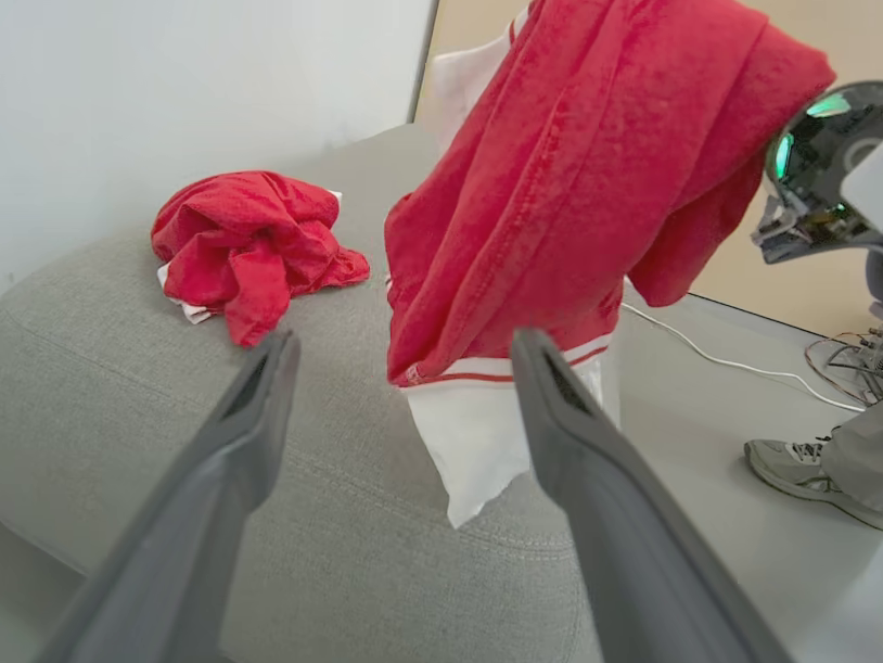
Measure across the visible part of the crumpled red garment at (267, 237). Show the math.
Physical span ~ 17.5 cm
Opposite edges: (167, 297), (337, 197)
Apparent span = sqrt((337 - 167)**2 + (297 - 197)**2) = 197 px
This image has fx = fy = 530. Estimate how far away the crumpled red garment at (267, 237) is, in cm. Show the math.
Depth = focal length * physical span / apparent span = 530 * 17.5 / 197 = 47.1 cm
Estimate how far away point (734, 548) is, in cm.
81.9
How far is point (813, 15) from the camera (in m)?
1.141
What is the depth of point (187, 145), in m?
0.769
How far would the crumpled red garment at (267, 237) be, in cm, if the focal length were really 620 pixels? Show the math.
Depth = focal length * physical span / apparent span = 620 * 17.5 / 197 = 55.1 cm
